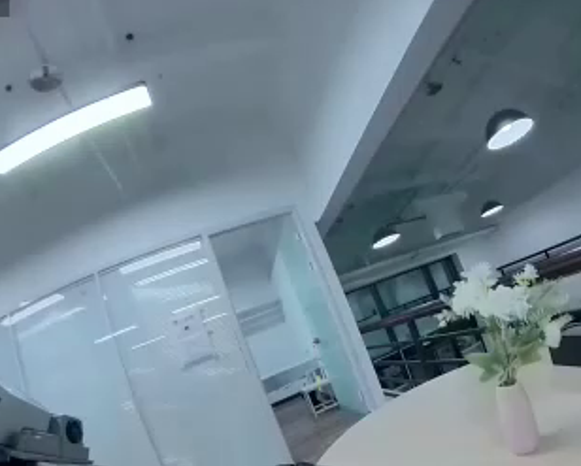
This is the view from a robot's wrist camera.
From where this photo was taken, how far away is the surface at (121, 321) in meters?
2.26
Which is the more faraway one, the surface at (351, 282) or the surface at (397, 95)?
surface at (351, 282)
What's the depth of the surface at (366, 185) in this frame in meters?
4.51
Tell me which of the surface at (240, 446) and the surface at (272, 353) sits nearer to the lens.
surface at (240, 446)
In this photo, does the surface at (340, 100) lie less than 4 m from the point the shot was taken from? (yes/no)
Yes
